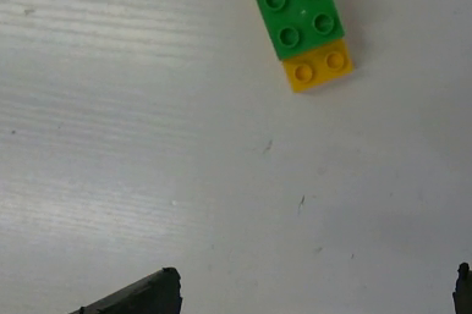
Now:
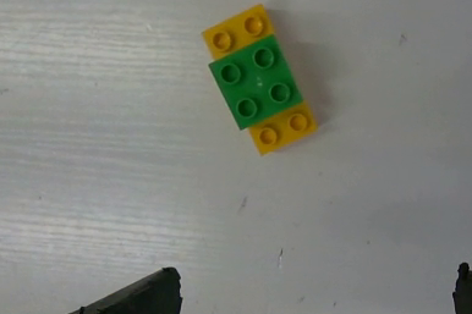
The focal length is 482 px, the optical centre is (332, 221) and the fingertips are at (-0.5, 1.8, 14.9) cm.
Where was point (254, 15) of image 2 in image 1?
out of view
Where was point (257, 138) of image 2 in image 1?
[292, 74]
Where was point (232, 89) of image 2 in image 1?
[275, 16]
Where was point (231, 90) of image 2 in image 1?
[273, 17]
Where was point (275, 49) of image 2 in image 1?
out of view
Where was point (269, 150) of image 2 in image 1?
[302, 89]
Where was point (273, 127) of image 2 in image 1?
[309, 64]
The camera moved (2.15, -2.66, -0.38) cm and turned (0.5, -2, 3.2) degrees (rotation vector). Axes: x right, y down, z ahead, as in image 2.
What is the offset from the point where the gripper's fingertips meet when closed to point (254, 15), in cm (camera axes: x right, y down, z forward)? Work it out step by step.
Same point in image 1: out of view, so can't triangulate
Depth ~ 21.6 cm
Right of the camera = (x - centre x) * depth / focal length = (254 - 332) * 21.6 / 482 = -3.5 cm
Down from the camera = (y - centre y) * depth / focal length = (15 - 221) * 21.6 / 482 = -9.2 cm
From the fingertips = (right, down, depth) - fingertips = (-3.5, -9.2, 21.6) - (-0.5, 1.8, 14.9) = (-3.0, -11.0, 6.7) cm
Between the fingers? no
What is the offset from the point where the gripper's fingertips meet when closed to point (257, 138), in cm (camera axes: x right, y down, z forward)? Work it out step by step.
Same point in image 1: (292, 74)
Lens distortion: small
Corrected for the turn = (292, 74) rotated by (-0.5, 2, -3.2) degrees = (301, 81)
Shift in y = 81 - 138 = -57 px
Pixels from centre = 81 - 221 = -140 px
Depth = (focal length * move down - pixels from centre * move ahead) / shift = (482 * (-2.66) - (-140) * (-0.38)) / (-57) = (-1282.12 - 53.2) / (-57) = -1335.32 / (-57) = 23.4 cm
Right of the camera = (x - centre x) * depth / focal length = (257 - 332) * 23.4 / 482 = -3.6 cm
Down from the camera = (y - centre y) * depth / focal length = (138 - 221) * 23.4 / 482 = -4.0 cm
From the fingertips = (right, down, depth) - fingertips = (-3.6, -4.0, 23.4) - (-0.5, 1.8, 14.9) = (-3.1, -5.8, 8.5) cm
Between the fingers? no
